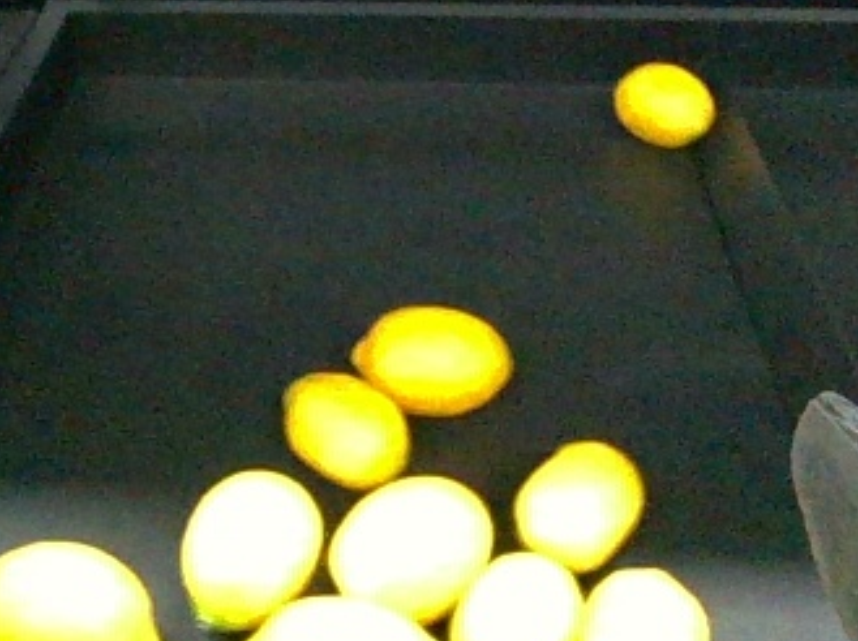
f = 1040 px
Q: teleop here, will the small yellow fruit seen at (x=348, y=428) fit between the pads at 140 mm open? Answer yes or no.
A: Yes
Q: Please report the distance between the lens and the small yellow fruit seen at (x=348, y=428). Measure in millimetres. Just the number.
A: 569
